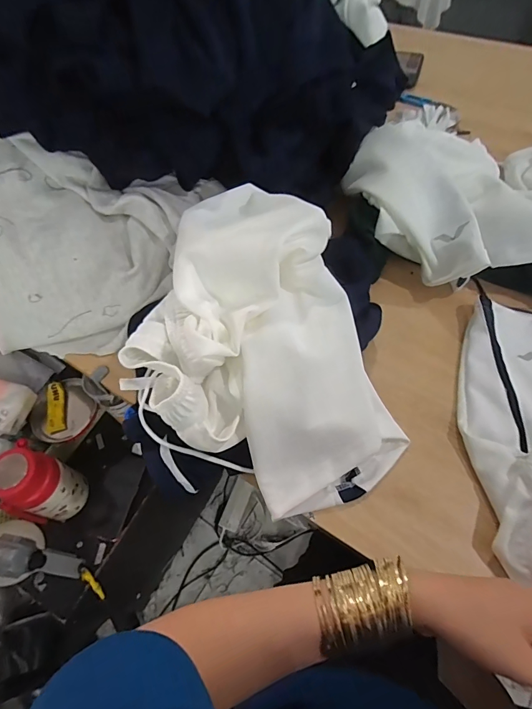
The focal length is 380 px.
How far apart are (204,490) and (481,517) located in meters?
0.923

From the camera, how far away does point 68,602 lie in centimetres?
71.7

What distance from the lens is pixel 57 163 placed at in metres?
0.584

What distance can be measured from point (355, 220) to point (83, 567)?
0.772 meters

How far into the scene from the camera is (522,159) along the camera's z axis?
65.3 cm

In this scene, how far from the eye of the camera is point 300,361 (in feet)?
1.363

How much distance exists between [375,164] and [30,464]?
28.53 inches

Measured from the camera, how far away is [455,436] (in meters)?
0.463

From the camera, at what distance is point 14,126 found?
54.2cm

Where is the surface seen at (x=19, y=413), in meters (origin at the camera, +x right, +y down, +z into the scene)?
(-0.476, 0.115, 0.733)

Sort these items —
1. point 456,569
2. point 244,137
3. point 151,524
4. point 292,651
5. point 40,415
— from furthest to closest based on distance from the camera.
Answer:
point 151,524 > point 40,415 > point 244,137 > point 456,569 > point 292,651

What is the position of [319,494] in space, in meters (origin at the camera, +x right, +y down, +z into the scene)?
(0.059, 0.158, 0.430)

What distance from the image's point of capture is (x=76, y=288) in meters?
0.548

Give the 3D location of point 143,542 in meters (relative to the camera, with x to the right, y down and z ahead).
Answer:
(-0.358, 0.548, 1.108)

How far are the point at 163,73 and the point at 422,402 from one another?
0.513m

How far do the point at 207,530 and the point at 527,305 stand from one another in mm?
1000

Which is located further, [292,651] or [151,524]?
[151,524]

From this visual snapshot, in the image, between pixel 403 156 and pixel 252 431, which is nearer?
pixel 252 431

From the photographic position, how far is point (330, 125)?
1.893 ft

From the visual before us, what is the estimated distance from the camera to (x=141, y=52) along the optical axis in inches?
17.41

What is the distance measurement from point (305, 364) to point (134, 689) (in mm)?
296

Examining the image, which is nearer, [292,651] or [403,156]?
[292,651]

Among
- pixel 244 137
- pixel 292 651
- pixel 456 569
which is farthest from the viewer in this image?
pixel 244 137
